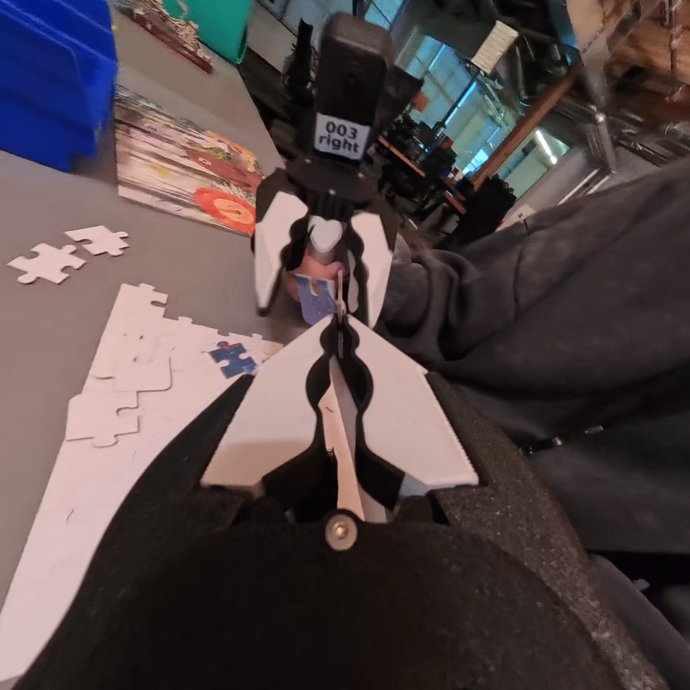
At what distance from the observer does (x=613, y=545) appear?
9.94 inches

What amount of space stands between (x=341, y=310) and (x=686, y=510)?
32.1 cm

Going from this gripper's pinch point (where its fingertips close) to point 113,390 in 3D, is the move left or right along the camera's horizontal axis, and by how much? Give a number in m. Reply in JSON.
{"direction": "left", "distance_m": 0.145}

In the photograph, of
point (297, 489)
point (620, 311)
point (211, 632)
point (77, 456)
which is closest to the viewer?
point (211, 632)

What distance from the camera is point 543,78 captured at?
429.8cm

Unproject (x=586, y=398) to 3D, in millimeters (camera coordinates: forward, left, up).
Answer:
(294, -245, -54)

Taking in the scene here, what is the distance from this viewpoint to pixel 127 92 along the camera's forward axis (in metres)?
0.430

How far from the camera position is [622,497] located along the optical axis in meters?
0.256

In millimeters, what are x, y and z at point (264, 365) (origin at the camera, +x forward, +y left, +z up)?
(98, 27, -7)

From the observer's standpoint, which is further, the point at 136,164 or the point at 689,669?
the point at 136,164

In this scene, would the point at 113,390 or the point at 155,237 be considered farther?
the point at 155,237

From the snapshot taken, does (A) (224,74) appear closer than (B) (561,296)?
No

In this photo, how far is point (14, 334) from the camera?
16.9 cm

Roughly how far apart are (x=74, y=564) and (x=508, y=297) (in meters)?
0.421

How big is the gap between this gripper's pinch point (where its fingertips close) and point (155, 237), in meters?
0.244

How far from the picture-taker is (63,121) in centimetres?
23.7

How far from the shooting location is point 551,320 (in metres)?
0.311

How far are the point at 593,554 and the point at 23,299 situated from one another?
48.4 cm

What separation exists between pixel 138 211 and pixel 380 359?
32.2 cm

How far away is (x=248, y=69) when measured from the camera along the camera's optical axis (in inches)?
158.78

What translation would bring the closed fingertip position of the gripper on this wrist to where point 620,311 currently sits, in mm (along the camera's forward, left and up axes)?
(116, -256, 17)

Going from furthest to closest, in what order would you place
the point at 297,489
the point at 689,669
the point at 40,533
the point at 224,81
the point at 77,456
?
the point at 224,81 > the point at 689,669 > the point at 77,456 > the point at 40,533 > the point at 297,489

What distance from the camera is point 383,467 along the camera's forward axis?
0.224 ft

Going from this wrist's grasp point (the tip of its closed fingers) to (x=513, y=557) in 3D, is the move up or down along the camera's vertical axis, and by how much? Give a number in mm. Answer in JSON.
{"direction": "down", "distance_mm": 52}

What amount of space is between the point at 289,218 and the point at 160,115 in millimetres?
439

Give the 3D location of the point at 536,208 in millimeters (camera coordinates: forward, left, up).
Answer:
(4845, -3197, 2289)

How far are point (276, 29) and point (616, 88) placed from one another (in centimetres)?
512.3
